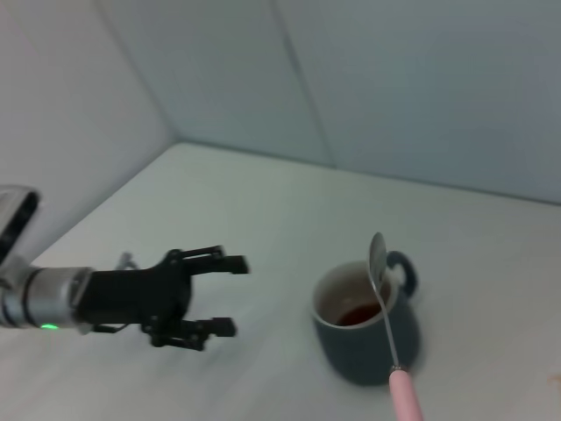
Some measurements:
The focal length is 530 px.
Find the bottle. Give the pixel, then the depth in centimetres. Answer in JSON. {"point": null, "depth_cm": null}
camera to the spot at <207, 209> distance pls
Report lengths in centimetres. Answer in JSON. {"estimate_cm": 81.6}
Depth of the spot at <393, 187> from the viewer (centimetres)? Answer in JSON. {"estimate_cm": 70.1}
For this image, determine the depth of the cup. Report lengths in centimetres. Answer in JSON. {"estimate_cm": 44.4}
